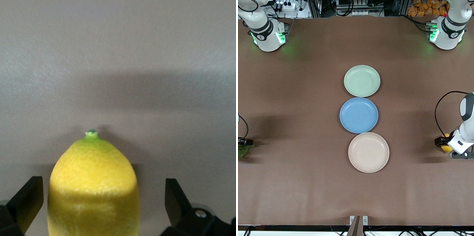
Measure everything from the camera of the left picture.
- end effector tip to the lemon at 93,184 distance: 5 centimeters.
